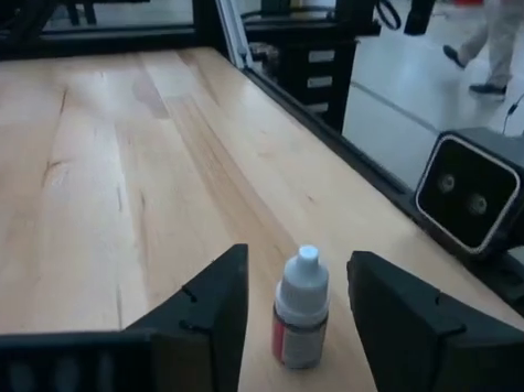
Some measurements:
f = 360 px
Input: Width across the small bottle, please. Tell me briefly.
Output: 0.6 in wide.
Input: the depth at the small bottle? Tell me briefly.
Output: I'd estimate 4.1 in.
